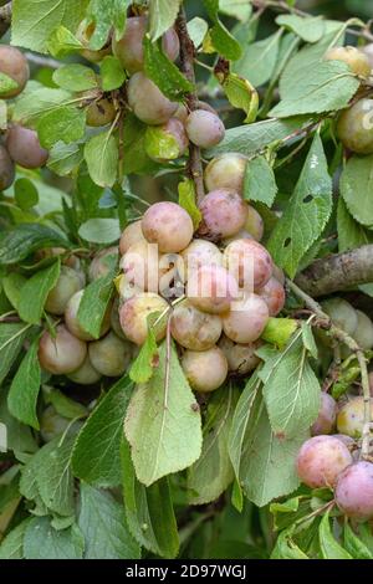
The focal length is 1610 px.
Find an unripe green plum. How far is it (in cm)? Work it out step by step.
Pixel: (322, 461)
Edge pixels: (301, 480), (341, 442)
Size in the image = √((341 - 301)² + (480 - 442)²) = 55 px
Physical size ≈ 2.8 cm
Depth = focal length × physical size / size in the image = 1610 × 2.8 / 55 = 82.0 cm
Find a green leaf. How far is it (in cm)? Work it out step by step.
Pixel: (163, 423)
Edge pixels: (157, 480), (165, 342)
Size in the image = √((165 - 157)² + (480 - 342)²) = 138 px
Physical size ≈ 7.5 cm
Depth = focal length × physical size / size in the image = 1610 × 7.5 / 138 = 87.5 cm
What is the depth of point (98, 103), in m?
0.93
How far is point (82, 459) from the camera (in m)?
0.91
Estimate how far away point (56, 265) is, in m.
0.99
